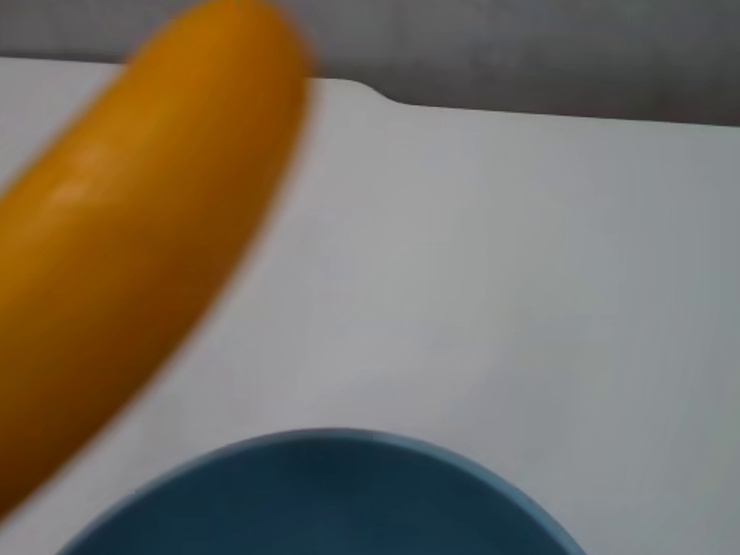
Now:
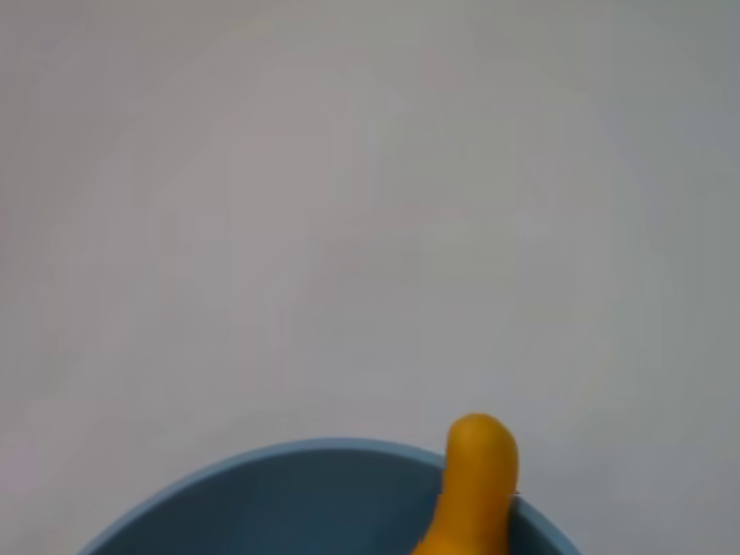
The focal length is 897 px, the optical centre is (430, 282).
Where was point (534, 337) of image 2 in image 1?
[530, 412]
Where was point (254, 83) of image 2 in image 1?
[290, 187]
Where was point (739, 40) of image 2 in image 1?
[719, 167]
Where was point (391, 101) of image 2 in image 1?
[411, 206]
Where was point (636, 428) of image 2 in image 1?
[618, 493]
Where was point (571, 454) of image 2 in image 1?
[559, 514]
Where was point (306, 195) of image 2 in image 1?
[332, 283]
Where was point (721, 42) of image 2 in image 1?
[703, 168]
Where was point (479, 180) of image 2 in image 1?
[486, 276]
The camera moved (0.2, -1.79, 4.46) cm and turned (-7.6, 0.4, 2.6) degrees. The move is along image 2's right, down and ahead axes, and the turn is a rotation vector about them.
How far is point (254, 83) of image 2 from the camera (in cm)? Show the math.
Match in image 1: (290, 187)
Lens distortion: small
Corrected for the turn = (290, 187) rotated by (7.6, -0.4, -2.6) degrees = (273, 71)
Disparity in x = 273 - 254 = 19 px
Pixels from centre = 273 - 430 = -157 px
Depth = (focal length * move right - pixels from centre * move ahead) / disparity = (897 * 0.2 - (-157) * 4.46) / 19 = (179.4 - (-700.22)) / 19 = 879.62 / 19 = 46.3 cm
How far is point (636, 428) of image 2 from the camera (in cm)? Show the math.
Match in image 1: (618, 493)
Lens distortion: small
Corrected for the turn = (618, 493) rotated by (7.6, -0.4, -2.6) degrees = (614, 362)
Disparity in y = 362 - 428 = -66 px
Pixels from centre = 362 - 282 = 80 px
Depth = (focal length * move down - pixels from centre * move ahead) / disparity = (897 * (-1.79) - 80 * 4.46) / (-66) = (-1605.63 - 356.8) / (-66) = -1962.43 / (-66) = 29.7 cm
